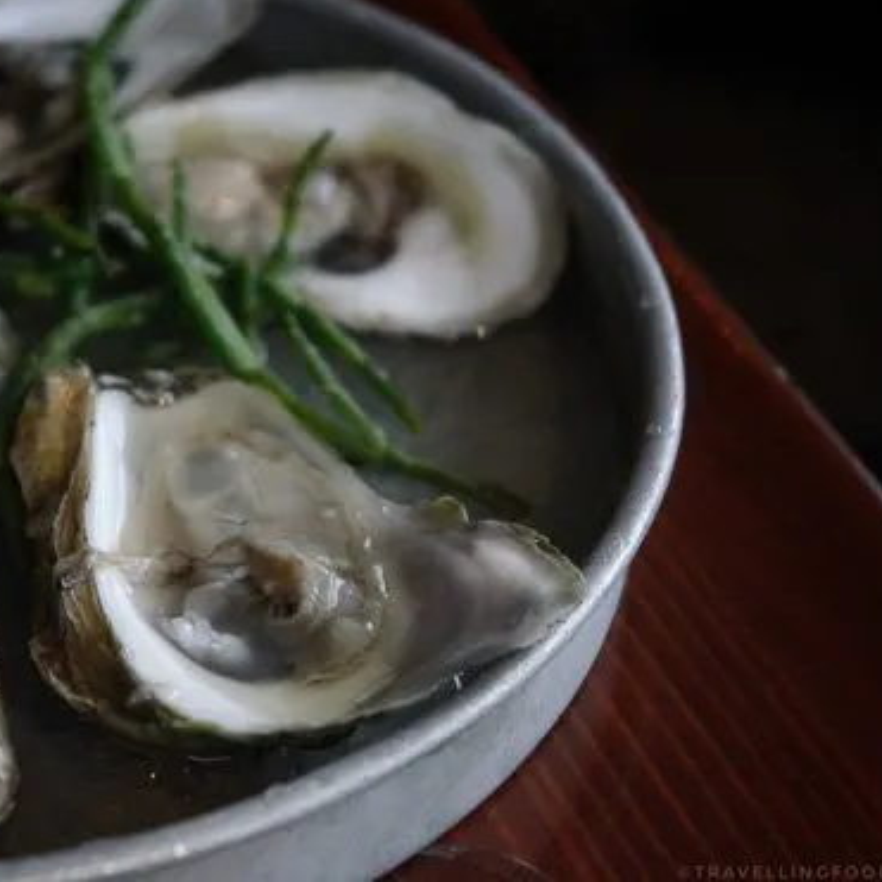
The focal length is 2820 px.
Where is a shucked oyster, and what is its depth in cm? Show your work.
Location: (250, 567)
Endpoints: (27, 505), (536, 638)
Size in the image = √((536 − 27)² + (638 − 505)²) = 526 px
Real size ≈ 8.0 cm
Depth = focal length × real size / size in the image = 2820 × 8.0 / 526 = 42.9 cm
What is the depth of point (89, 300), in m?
0.498
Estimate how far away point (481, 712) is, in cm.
41.4
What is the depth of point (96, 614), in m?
0.417
